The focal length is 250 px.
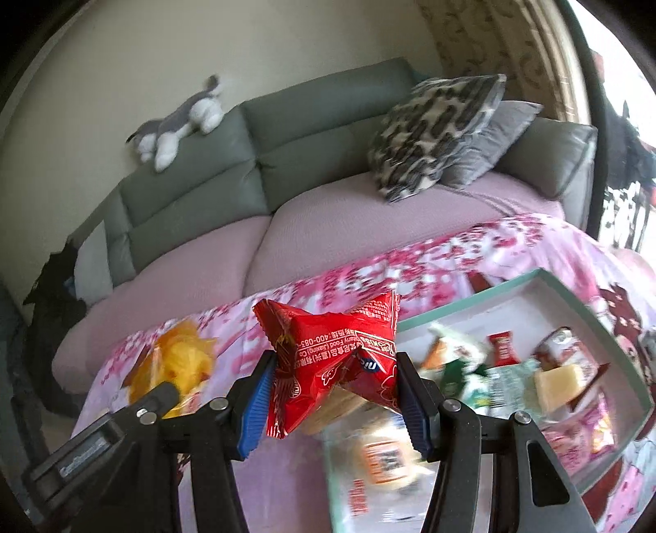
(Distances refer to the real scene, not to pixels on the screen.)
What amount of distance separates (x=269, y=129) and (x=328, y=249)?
737 mm

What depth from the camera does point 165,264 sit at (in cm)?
79.6

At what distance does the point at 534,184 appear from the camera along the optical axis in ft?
1.406

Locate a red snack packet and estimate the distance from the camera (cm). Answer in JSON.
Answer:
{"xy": [332, 357], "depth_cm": 9.1}

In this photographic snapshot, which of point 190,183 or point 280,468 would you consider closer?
point 280,468

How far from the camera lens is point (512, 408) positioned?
0.449 ft

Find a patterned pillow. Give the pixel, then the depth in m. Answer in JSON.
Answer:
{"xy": [439, 131], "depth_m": 0.418}

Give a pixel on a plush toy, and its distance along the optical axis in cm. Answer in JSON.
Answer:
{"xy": [181, 123], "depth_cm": 81.3}

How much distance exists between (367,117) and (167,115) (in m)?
0.987

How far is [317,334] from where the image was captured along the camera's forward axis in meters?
0.096

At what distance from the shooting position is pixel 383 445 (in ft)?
0.463

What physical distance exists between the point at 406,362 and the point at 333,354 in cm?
3.2

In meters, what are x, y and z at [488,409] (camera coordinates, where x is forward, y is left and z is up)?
(0.146, -0.116, -0.090)

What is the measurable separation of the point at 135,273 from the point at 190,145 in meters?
0.683

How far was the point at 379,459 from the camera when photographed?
0.134 meters

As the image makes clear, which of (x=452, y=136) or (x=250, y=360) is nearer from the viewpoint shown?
(x=250, y=360)

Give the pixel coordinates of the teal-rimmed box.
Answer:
[579,307]

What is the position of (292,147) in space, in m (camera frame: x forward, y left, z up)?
(0.848, 0.152, 0.544)

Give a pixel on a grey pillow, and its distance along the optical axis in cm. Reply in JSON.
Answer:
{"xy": [492, 140], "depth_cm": 43.6}

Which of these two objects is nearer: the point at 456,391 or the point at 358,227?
the point at 456,391

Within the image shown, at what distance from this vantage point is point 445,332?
0.205 meters

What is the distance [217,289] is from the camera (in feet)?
1.744
